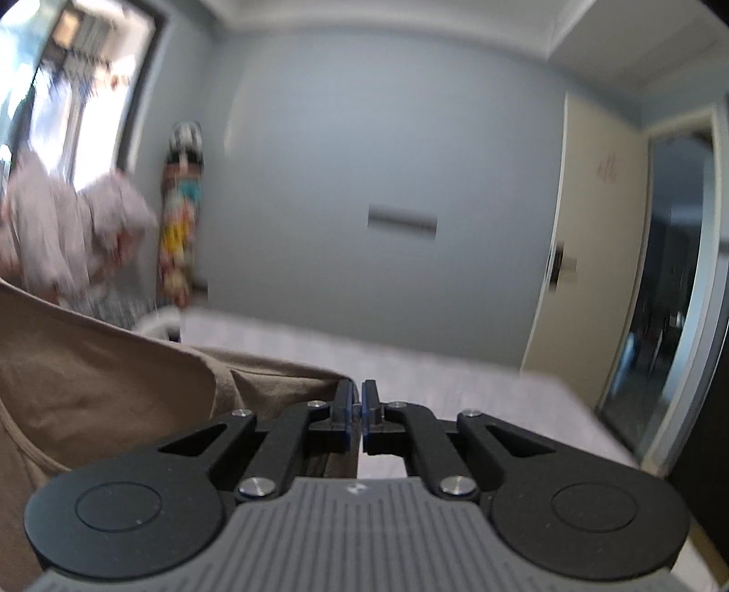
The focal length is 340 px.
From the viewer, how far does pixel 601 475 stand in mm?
53

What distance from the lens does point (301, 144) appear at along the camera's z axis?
6.895ft

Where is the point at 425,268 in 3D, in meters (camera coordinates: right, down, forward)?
(0.419, -0.237, 2.145)

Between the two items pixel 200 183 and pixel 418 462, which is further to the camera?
pixel 200 183

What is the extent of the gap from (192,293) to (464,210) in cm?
204.8

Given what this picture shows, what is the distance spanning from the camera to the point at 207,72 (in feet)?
6.726

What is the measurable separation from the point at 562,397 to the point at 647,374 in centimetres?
330.1

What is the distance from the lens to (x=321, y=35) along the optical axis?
1912 millimetres

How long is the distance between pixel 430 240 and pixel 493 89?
46.24 inches

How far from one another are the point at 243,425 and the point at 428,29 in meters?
2.699

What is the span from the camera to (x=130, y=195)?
62.84 inches

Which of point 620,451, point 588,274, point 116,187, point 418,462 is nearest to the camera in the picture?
point 418,462

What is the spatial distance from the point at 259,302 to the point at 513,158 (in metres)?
1.992

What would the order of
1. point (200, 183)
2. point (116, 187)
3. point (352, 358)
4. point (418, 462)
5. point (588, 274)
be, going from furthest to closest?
point (200, 183)
point (588, 274)
point (116, 187)
point (352, 358)
point (418, 462)

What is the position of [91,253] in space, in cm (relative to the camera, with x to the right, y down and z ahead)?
(-145.8, -28.4, 141.8)

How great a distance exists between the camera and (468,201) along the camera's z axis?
79.81 inches

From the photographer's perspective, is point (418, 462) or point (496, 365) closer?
point (418, 462)

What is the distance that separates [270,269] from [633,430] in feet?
10.559

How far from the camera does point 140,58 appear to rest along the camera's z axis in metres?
1.511

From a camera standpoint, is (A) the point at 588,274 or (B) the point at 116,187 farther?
(A) the point at 588,274

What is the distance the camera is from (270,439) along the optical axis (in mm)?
79

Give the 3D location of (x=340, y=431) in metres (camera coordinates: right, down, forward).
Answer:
(-0.006, 0.036, 0.095)

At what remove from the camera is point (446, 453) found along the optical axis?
2.84 inches
